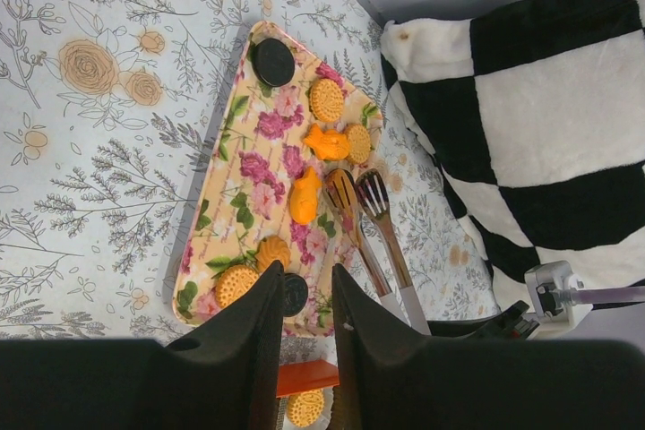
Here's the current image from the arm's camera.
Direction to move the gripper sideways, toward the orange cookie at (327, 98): right.
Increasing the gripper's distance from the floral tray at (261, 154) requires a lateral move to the right.
